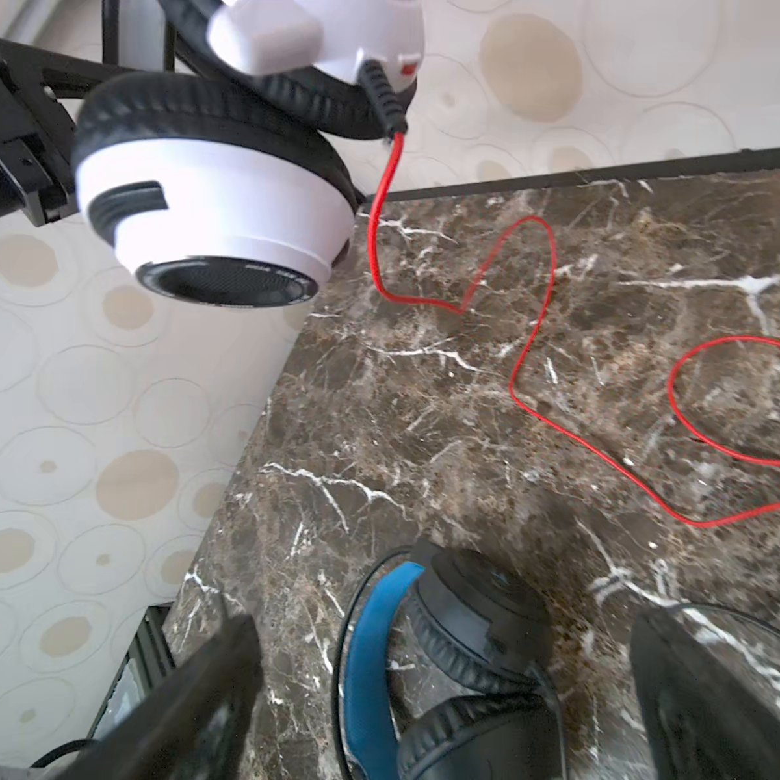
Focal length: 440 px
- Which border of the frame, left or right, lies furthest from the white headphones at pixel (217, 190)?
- Right.
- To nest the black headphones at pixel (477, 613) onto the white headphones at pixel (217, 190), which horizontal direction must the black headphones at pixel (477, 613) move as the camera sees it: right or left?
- Left.
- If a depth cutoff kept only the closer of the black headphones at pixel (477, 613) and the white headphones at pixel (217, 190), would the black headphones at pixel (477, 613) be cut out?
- Yes.
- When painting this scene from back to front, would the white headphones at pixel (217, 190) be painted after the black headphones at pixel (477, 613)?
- Yes.
